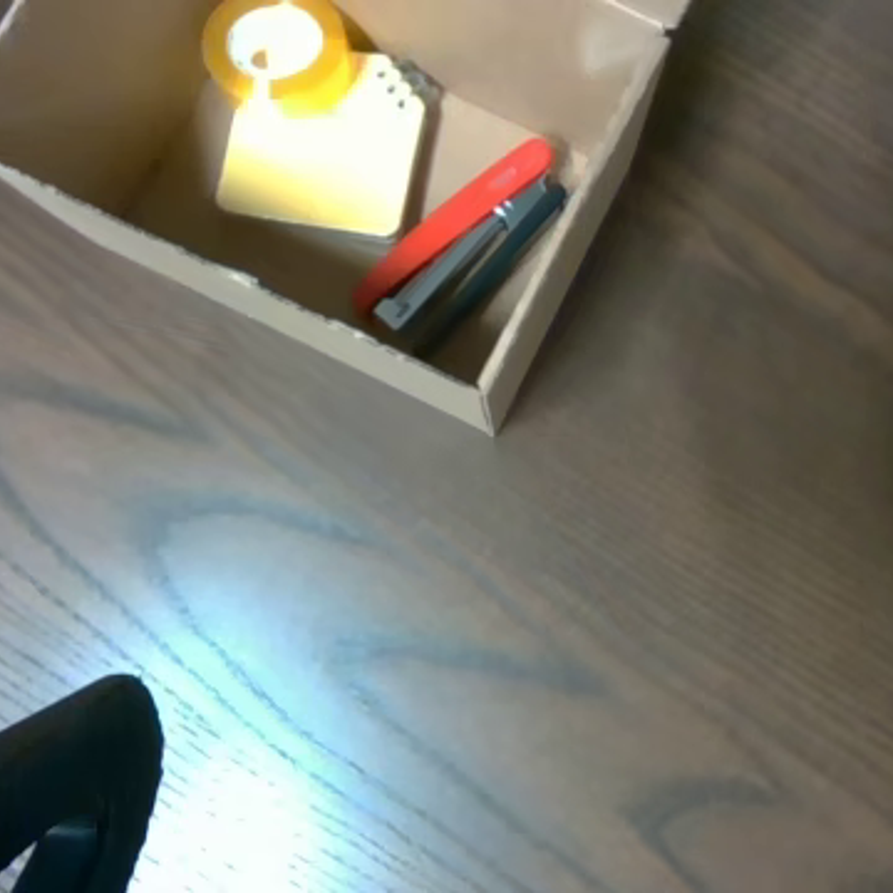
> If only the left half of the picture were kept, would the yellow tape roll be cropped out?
no
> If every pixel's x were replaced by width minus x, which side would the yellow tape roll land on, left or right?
right
